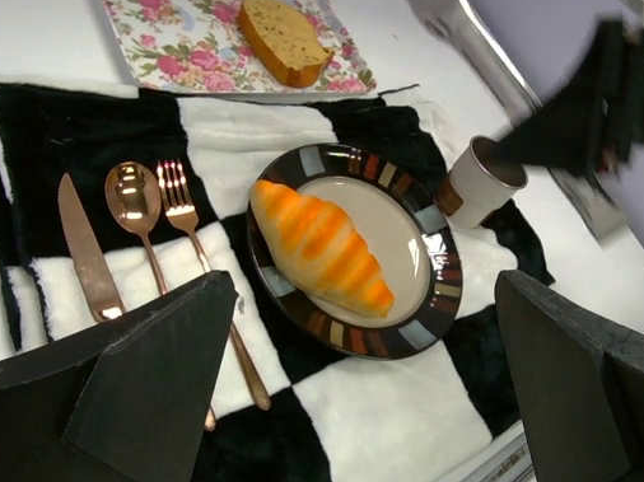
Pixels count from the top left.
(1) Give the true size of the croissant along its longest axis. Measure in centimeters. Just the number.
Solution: 13.1
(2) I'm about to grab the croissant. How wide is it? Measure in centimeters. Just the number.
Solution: 6.8
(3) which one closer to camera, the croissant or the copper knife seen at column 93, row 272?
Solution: copper knife
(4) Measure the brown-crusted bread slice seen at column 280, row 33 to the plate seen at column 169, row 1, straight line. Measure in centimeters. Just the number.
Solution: 11.9
